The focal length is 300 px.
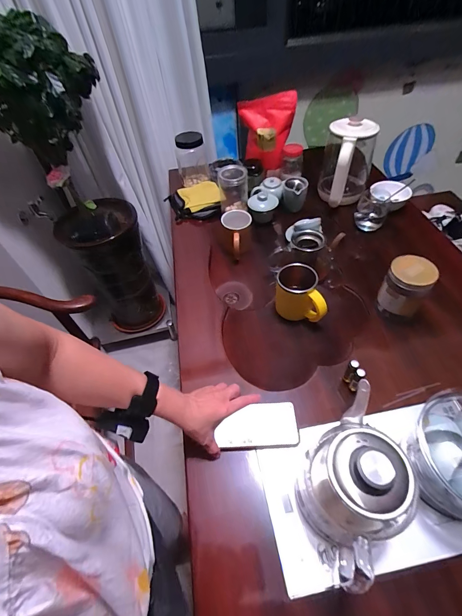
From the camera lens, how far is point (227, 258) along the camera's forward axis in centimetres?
86.6

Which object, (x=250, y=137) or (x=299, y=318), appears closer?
(x=299, y=318)

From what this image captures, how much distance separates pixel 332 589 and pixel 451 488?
205mm

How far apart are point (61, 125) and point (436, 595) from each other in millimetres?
1334

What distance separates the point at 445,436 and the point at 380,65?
4.752ft

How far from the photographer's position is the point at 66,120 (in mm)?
823

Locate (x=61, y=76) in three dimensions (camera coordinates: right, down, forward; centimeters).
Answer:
(-39.6, -53.9, 69.6)

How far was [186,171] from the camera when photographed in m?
1.18

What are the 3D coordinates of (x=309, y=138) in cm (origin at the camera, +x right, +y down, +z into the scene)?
(37.0, -80.0, 141.1)

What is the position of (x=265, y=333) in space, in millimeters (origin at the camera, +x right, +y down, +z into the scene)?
(80, 59, 692)

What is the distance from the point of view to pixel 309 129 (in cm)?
137.3

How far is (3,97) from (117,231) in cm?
45.0

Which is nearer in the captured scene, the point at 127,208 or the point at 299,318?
the point at 299,318

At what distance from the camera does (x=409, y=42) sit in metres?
1.16

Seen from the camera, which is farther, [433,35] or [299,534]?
[433,35]

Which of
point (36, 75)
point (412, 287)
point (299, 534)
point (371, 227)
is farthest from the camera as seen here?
point (371, 227)

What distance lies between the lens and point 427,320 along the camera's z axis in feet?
2.15

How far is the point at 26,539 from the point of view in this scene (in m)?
0.16

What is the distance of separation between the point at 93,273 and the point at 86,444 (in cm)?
101.2

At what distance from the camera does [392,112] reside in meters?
1.36

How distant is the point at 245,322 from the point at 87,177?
3.059ft

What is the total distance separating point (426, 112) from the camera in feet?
4.60

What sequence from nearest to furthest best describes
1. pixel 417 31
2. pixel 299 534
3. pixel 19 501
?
pixel 19 501, pixel 299 534, pixel 417 31
